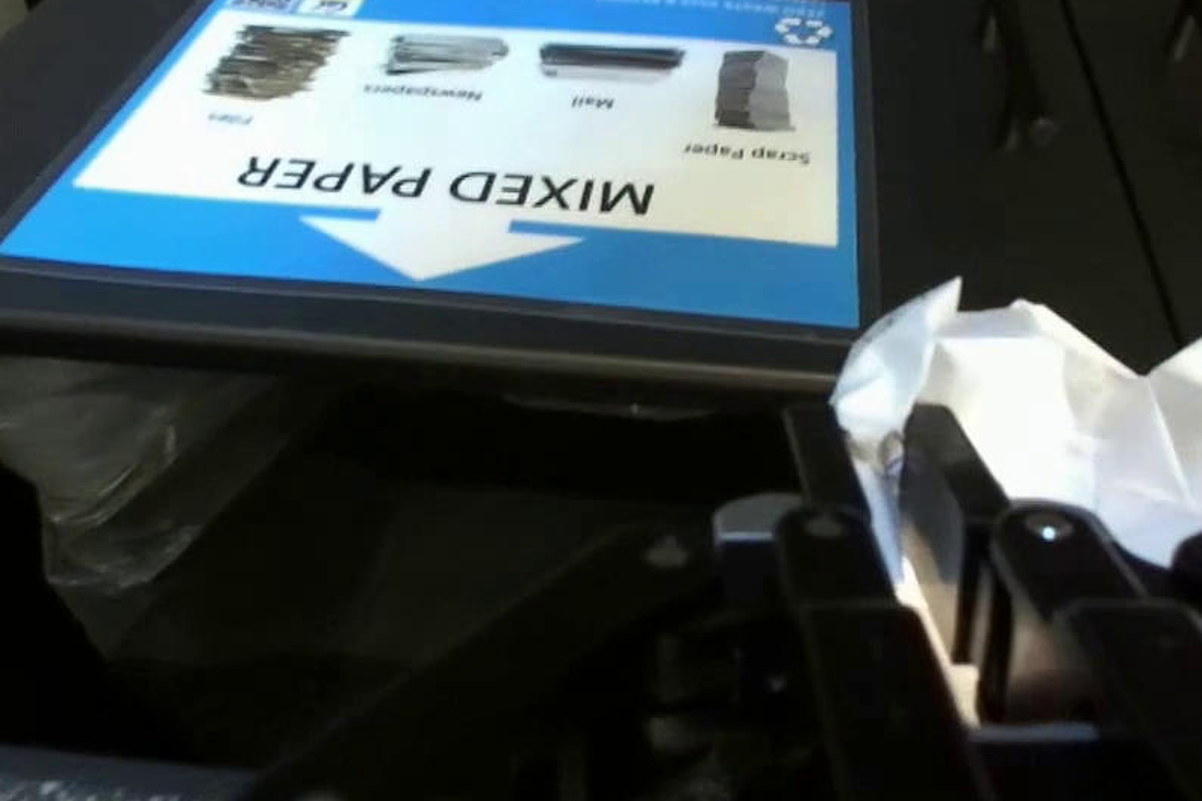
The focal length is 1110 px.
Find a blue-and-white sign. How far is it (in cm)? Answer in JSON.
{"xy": [527, 138], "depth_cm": 40.7}
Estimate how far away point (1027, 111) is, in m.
0.378
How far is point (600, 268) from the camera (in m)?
0.356
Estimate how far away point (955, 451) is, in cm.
15.0
